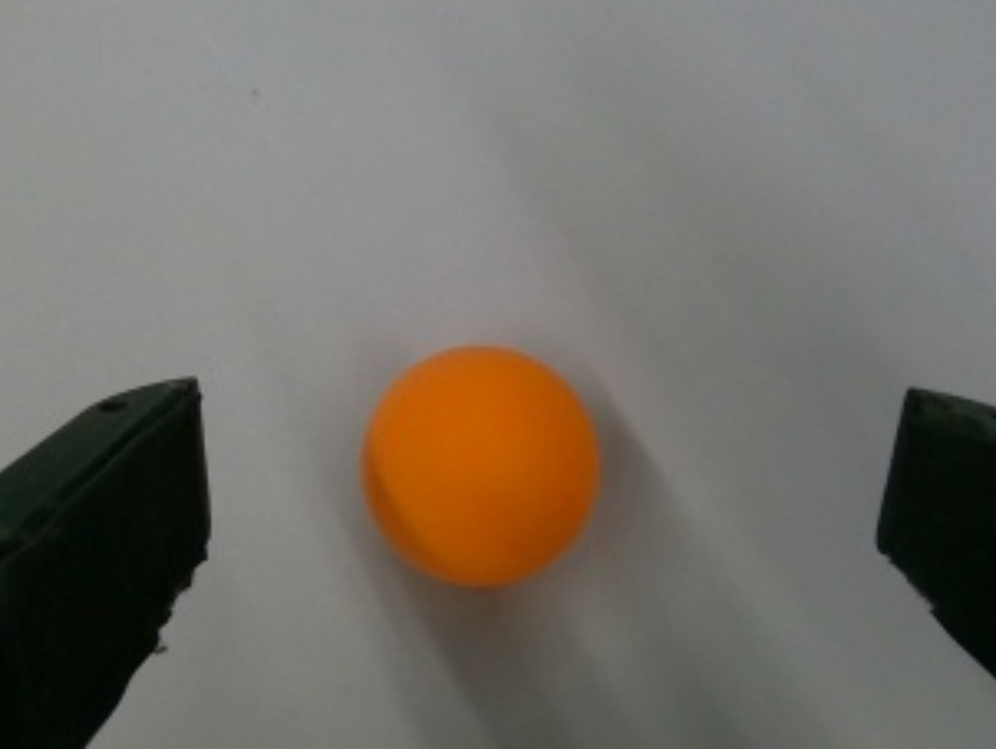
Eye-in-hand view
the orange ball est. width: 1.5 inches
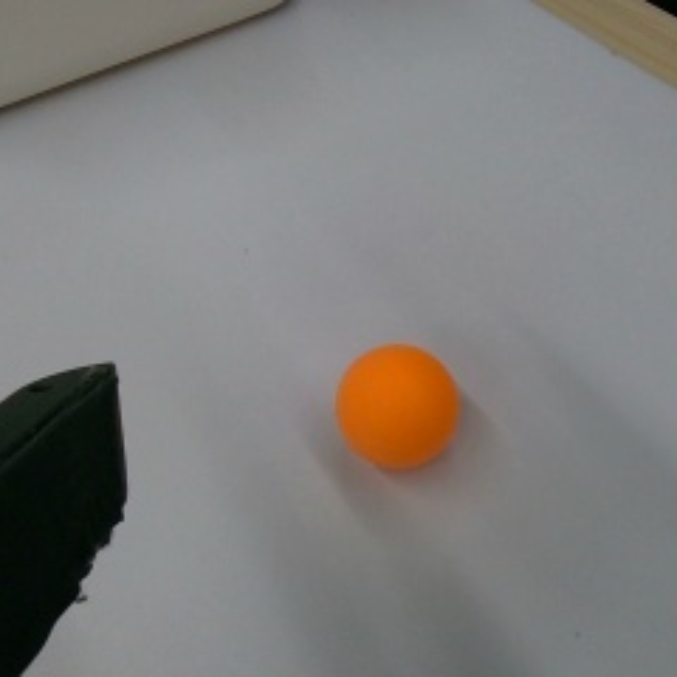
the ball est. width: 1.5 inches
